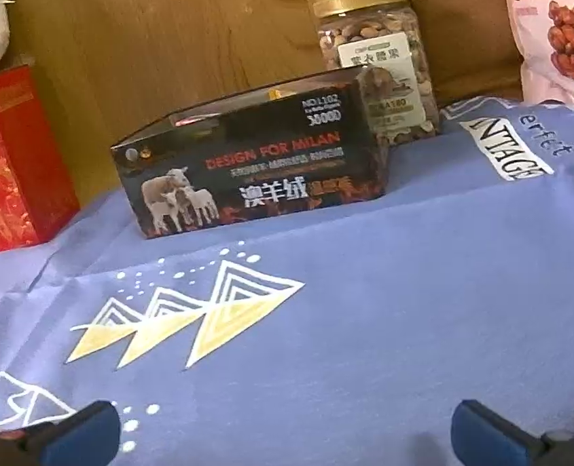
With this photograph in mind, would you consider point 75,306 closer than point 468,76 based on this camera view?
Yes

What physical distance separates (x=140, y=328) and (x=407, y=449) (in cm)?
17.4

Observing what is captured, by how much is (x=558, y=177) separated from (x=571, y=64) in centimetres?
19.7

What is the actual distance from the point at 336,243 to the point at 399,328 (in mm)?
88

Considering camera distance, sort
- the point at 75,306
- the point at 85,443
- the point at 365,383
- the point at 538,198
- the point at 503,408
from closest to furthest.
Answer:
the point at 85,443
the point at 503,408
the point at 365,383
the point at 538,198
the point at 75,306

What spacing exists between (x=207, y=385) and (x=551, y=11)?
424 millimetres

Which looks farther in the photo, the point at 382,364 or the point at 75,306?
the point at 75,306

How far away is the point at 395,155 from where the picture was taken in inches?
16.21

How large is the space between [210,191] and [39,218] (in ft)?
0.809

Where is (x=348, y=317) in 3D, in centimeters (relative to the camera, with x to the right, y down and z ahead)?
(2.8, 3.9, 23.0)

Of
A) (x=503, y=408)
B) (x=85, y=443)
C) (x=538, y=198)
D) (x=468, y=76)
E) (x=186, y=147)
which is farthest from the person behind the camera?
(x=468, y=76)

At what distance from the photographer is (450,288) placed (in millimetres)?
226

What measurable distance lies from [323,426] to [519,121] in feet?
1.046

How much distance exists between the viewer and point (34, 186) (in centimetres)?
49.7

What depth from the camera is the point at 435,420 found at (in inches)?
6.47

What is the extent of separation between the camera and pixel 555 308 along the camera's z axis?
190mm

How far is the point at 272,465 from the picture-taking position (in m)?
0.167

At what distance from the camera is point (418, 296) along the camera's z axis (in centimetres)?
22.8

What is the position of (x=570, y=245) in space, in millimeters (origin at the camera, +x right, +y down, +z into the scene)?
(139, 4, 220)

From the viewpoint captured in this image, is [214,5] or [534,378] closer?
[534,378]

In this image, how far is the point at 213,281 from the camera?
296mm

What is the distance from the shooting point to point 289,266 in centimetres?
28.8

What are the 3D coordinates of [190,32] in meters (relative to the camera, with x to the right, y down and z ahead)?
(-0.104, -0.222, 0.517)
